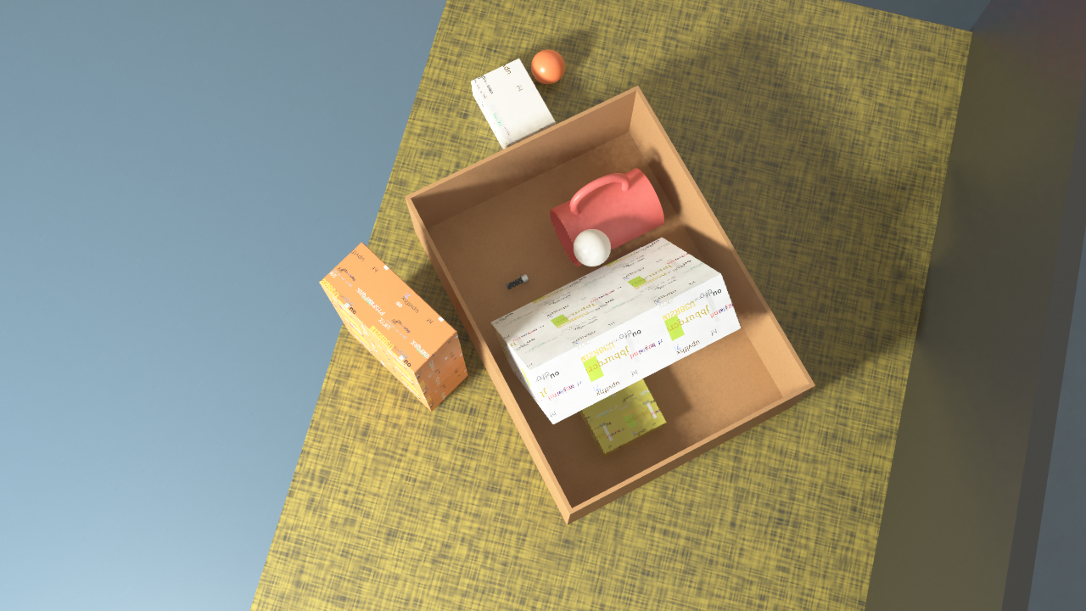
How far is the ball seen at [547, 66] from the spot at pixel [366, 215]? 0.90 m.
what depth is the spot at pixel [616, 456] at 1.39 m.
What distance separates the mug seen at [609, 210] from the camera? 1.39 m.
